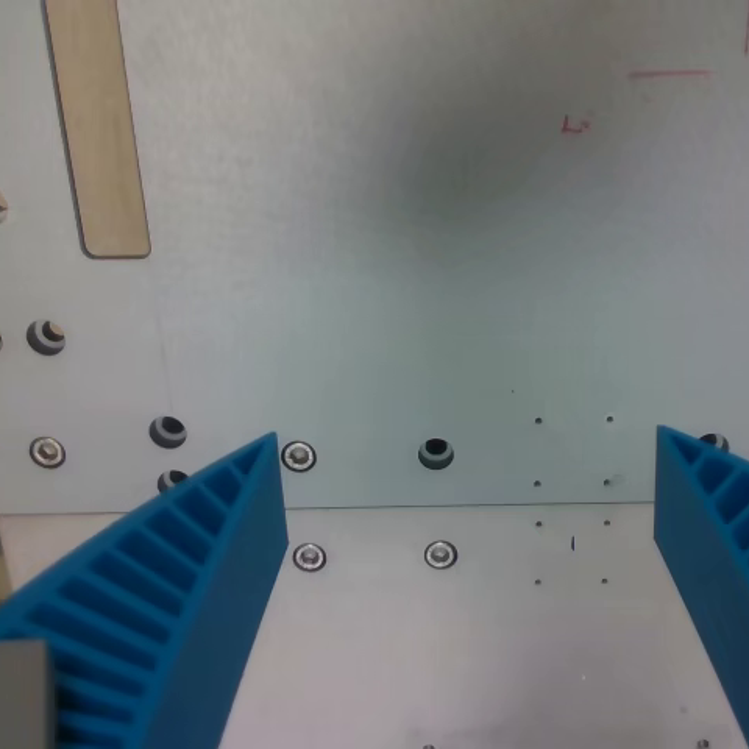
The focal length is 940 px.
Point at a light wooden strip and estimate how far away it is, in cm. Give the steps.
Location: (100, 125)
Edge pixels: (64, 133), (133, 123)
Size in pixels = √((133 − 64)² + (133 − 123)²) = 70 px
Physical size ≈ 3.1 cm
Distance from the camera = focal length × physical size / size in pixels = 940 × 3.1 / 70 = 41.6 cm
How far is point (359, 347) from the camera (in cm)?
45.9
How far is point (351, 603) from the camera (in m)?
0.517
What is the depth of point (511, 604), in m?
0.518
